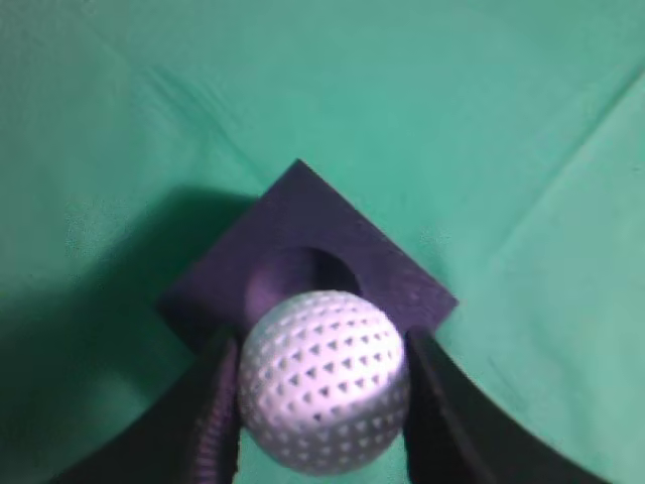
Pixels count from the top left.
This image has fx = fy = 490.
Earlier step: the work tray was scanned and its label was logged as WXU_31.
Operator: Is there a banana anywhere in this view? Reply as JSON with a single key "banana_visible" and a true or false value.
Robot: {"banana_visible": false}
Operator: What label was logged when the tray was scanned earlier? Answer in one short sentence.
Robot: The tray's label was logged as WXU_31.
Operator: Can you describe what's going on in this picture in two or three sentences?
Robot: A pale, dimpled ball that looks like a golf ball is between two dark gripper fingers at the bottom of the view. Behind it is a dark, square-looking object with a round hollow in it. Everything is set against a wrinkled green surface that looks like cloth.
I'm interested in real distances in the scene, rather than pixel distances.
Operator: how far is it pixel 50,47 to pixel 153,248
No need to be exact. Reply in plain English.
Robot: Close to 15 centimetres.
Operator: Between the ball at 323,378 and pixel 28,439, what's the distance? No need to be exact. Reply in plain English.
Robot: I get 24 centimetres.
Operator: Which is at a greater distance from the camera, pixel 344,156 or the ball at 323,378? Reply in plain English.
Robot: Farther: pixel 344,156
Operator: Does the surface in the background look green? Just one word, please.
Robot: Yes
